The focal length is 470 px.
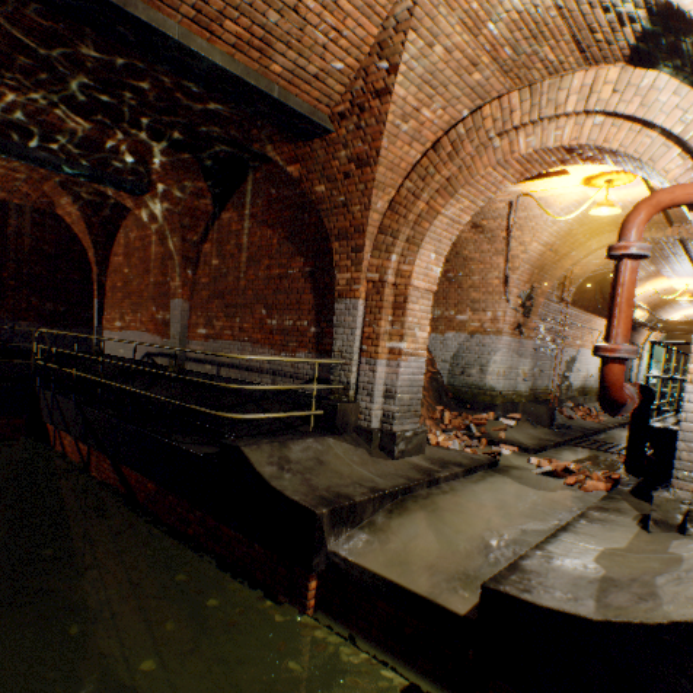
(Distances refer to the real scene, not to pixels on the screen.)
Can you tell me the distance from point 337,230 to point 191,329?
15.5 feet

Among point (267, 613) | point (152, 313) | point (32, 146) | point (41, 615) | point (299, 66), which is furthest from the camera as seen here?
point (152, 313)

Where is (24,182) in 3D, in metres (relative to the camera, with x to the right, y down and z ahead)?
(-7.68, -3.85, 10.76)

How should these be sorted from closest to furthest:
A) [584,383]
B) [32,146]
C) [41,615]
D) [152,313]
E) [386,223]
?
[386,223], [32,146], [41,615], [152,313], [584,383]

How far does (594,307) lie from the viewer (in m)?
15.9

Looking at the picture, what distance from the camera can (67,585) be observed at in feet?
14.7

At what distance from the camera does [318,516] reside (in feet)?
14.6

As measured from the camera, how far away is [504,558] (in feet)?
14.3

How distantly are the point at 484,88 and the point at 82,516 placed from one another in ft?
31.1

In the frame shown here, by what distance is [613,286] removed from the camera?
5018mm

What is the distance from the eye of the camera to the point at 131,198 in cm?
1002

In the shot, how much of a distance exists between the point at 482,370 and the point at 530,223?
341cm

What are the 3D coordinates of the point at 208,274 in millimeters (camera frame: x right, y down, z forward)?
(-2982, -1511, 9901)

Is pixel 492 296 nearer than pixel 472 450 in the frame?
No

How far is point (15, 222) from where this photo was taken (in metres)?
11.7

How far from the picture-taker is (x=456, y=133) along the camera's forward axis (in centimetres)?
626

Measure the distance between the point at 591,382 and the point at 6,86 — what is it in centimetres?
1842

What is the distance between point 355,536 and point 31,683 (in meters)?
7.21

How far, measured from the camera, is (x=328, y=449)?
6126 mm

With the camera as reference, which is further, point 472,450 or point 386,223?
point 472,450

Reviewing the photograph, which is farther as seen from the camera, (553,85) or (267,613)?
(553,85)

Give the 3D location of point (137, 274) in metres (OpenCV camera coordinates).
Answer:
(-5.54, -1.86, 12.03)

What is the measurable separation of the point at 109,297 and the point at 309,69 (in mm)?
10218
